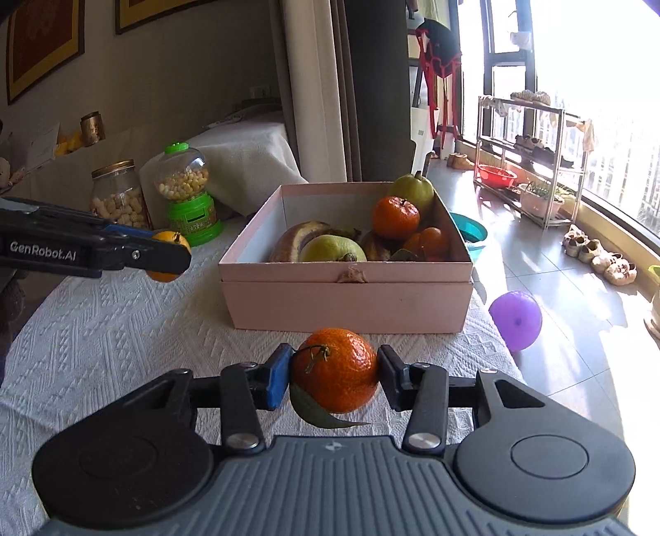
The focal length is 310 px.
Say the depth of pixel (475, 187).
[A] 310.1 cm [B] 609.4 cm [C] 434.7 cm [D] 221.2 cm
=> D
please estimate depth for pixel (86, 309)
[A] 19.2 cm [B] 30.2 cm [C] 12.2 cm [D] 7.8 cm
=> B
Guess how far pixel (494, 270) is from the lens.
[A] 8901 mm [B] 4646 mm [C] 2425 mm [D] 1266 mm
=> D
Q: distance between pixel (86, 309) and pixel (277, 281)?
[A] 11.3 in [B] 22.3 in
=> A
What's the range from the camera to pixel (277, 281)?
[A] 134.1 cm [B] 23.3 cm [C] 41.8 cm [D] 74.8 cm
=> B
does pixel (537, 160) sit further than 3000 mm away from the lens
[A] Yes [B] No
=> B
